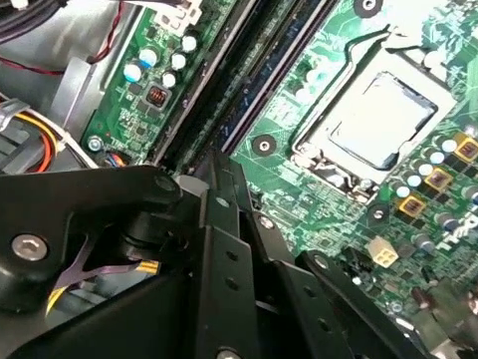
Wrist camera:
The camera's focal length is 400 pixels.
**Let me know whether the processor socket exceeds 100 millimeters in width. Answer in JSON.**
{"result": false}

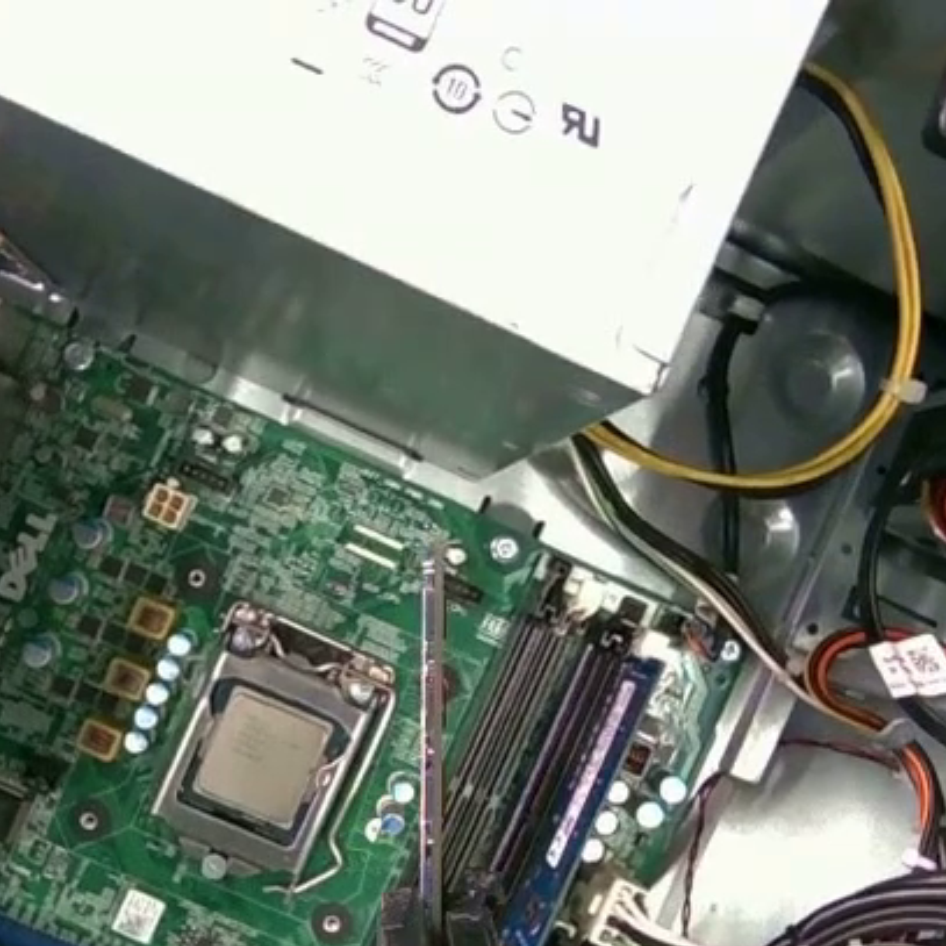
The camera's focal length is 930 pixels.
**Let me know whether the CPU socket exceeds 80 millimeters in width. Answer in JSON.**
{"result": false}

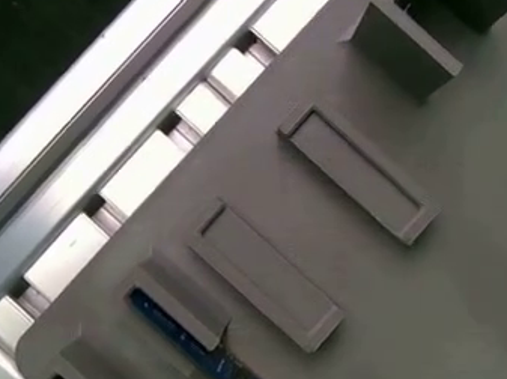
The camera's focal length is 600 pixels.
**Let me know whether the grey plastic holder tray located at x=321, y=134 exceeds 30 millimeters in width. Answer in JSON.**
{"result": false}

